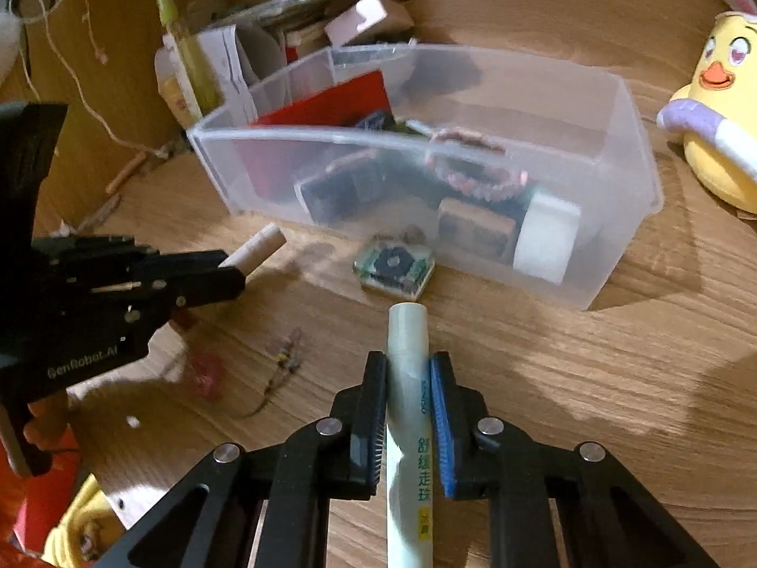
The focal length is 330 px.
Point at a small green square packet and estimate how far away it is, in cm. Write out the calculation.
Position in the image: (394, 268)
Endpoints: (358, 254), (430, 277)
Size in the image = √((430 - 358)² + (277 - 254)²) = 76 px
Real size ≈ 4.0 cm
Distance = focal length · real size / size in the image = 330 · 4.0 / 76 = 17.4 cm
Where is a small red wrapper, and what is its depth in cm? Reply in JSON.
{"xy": [206, 370], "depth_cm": 15.2}
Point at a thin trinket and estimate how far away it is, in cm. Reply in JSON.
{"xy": [281, 359], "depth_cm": 15.3}
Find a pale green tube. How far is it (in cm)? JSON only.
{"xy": [410, 408], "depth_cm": 10.6}
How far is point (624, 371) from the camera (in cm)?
12.6
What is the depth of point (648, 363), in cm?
12.5
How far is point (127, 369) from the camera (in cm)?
15.7
